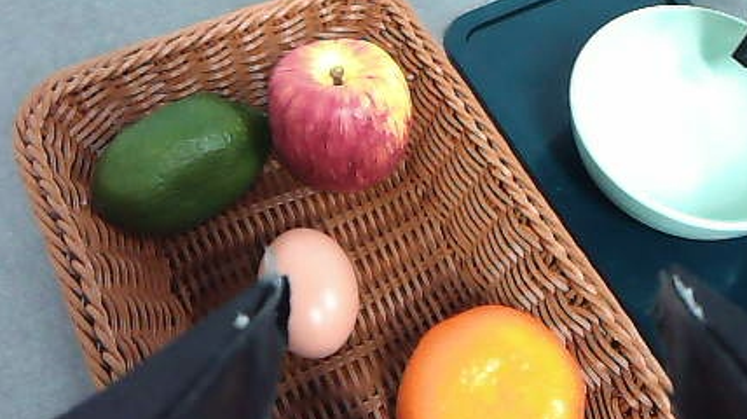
Given that the orange fruit @ [491, 395] won't move, must the apple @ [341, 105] go left or right to reach it?
right
In this photo, which way must the apple travel vertically to reach the basket @ [456, 233]: up or down?
down
The location of the apple @ [341, 105]: how do I move the egg @ [316, 267] there, using the camera's left/right, up/down and forward/back? Measure in cm. Positive means left and up and forward.
(-0.9, 7.2, 1.2)
